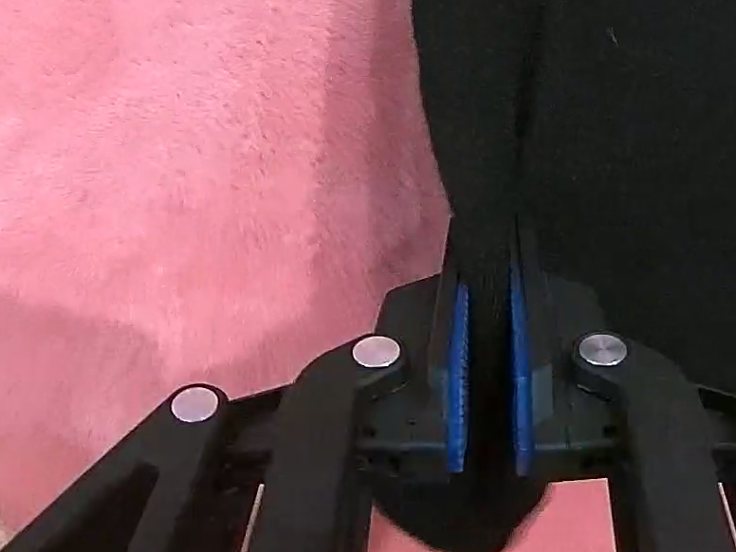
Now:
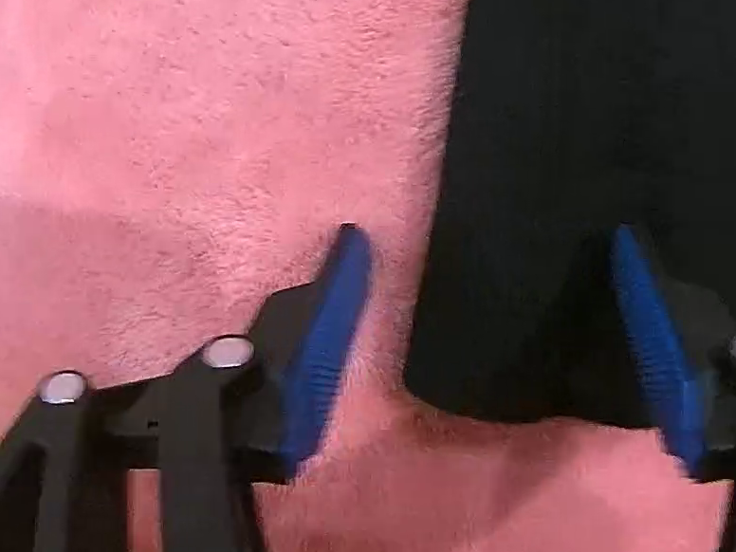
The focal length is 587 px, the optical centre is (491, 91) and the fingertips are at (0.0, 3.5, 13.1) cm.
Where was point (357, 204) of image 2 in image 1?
[254, 302]
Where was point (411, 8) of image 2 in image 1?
[277, 134]
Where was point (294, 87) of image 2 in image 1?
[193, 211]
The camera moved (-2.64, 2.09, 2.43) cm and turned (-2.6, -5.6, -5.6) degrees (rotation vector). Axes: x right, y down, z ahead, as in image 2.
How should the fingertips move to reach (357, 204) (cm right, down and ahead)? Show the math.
Same point in image 1: (254, 302)
Lens distortion: too large to triangulate
Depth ≈ 13.6 cm
Right of the camera = (x - centre x) * depth / focal length = (357 - 491) * 13.6 / 587 = -3.1 cm
Down from the camera = (y - centre y) * depth / focal length = (204 - 91) * 13.6 / 587 = 2.6 cm
Offset = (right, down, depth) - fingertips = (-3.1, 2.6, 13.6) - (0.0, 3.5, 13.1) = (-3.1, -0.9, 0.5) cm
Would closing now pinch that exact spot? maybe
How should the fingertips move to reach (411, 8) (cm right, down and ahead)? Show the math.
Same point in image 1: (277, 134)
Lens distortion: small
With the camera's turn undone = (277, 134) rotated by (2.6, 5.6, 5.6) degrees = (338, 89)
Shift in y = 89 - 8 = 81 px
Pixels from centre = 89 - 91 = -2 px
Depth = (focal length * move down - pixels from centre * move ahead) / shift = (587 * 2.09 - (-2) * 2.43) / 81 = (1226.83 - (-4.86)) / 81 = 1231.69 / 81 = 15.2 cm
Right of the camera = (x - centre x) * depth / focal length = (411 - 491) * 15.2 / 587 = -2.1 cm
Down from the camera = (y - centre y) * depth / focal length = (8 - 91) * 15.2 / 587 = -2.1 cm
Offset = (right, down, depth) - fingertips = (-2.1, -2.1, 15.2) - (0.0, 3.5, 13.1) = (-2.1, -5.6, 2.1) cm
Would closing now pinch that exact spot? no
